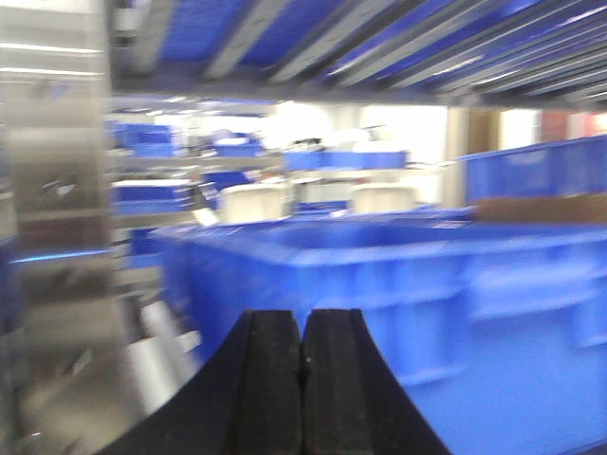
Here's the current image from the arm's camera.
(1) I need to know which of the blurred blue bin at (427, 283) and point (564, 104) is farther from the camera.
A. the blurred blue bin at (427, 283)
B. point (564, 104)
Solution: B. point (564, 104)
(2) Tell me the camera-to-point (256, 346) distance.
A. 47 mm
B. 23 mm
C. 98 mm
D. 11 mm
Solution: C. 98 mm
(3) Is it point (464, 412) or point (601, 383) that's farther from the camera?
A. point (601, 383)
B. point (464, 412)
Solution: A. point (601, 383)
